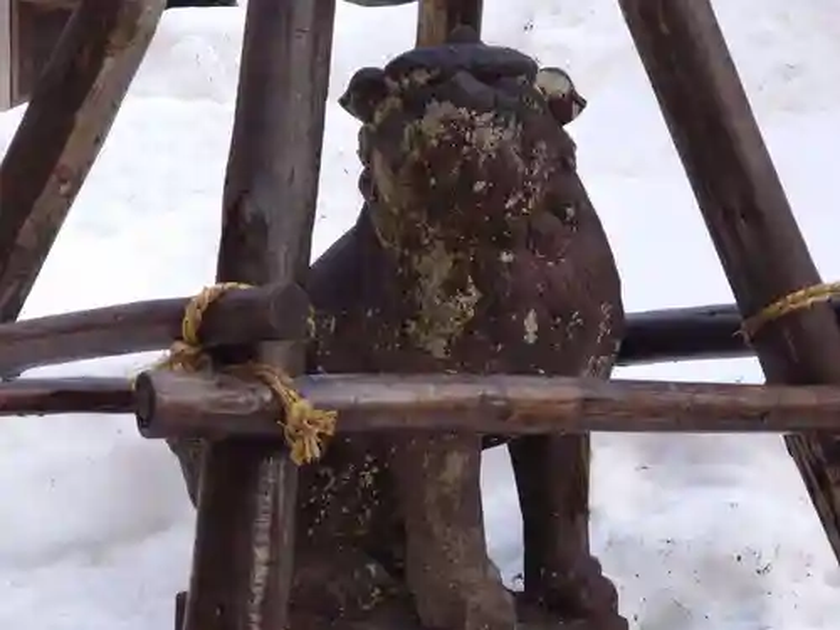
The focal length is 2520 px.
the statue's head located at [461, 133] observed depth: 10.3 feet.
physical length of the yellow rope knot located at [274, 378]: 0.7 feet.
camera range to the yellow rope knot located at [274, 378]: 9.4 feet.
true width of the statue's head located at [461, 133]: 0.9 feet.
